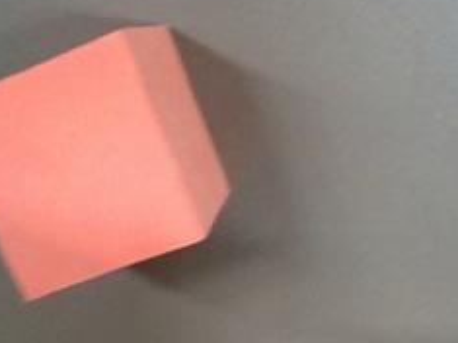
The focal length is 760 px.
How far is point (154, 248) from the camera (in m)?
0.217
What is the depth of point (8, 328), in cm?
29.5
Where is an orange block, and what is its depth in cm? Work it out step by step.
Location: (88, 158)
Endpoints: (47, 60), (132, 261)
Span in pixels = √((132 - 47)² + (261 - 60)²) = 218 px
True span ≈ 6.0 cm
Depth = focal length × true span / span in pixels = 760 × 6.0 / 218 = 20.9 cm
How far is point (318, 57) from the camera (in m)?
0.253
